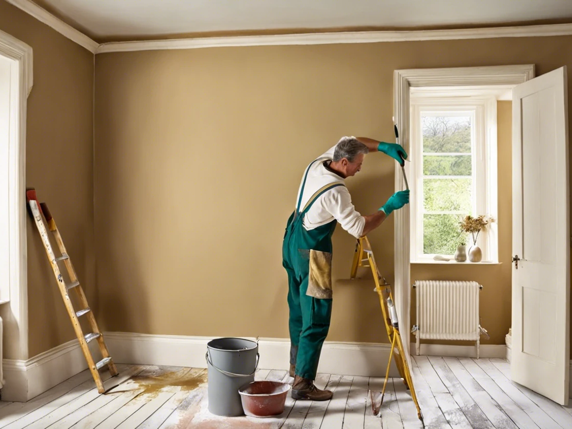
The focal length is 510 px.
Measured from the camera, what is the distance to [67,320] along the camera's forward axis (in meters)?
4.09

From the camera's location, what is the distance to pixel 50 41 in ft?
12.7

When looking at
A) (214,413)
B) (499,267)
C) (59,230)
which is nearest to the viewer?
(214,413)

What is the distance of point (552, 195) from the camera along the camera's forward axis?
3683 mm

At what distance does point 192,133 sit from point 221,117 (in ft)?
0.94

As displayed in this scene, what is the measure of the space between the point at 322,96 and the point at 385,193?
3.14 feet

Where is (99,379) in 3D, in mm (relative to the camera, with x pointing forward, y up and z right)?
(3696, -1199, -1355)

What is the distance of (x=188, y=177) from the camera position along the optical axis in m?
4.43

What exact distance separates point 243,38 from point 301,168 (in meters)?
1.21

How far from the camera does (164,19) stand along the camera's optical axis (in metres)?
4.04

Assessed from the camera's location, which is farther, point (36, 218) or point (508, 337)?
point (508, 337)

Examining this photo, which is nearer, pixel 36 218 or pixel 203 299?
pixel 36 218

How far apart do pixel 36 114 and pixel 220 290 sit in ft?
6.53

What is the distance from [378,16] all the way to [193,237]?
92.0 inches

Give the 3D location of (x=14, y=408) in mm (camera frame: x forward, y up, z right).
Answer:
(3386, -1291, -1812)

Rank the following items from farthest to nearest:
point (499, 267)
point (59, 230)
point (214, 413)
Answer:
point (499, 267) > point (59, 230) > point (214, 413)

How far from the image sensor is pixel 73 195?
4.23 meters

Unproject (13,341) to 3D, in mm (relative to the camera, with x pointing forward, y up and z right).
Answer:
(3547, -884, -1901)

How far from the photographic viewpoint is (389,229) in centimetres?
419

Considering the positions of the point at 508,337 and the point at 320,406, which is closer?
the point at 320,406

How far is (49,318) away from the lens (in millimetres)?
3863

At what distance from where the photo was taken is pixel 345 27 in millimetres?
4145

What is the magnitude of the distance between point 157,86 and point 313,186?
5.92ft
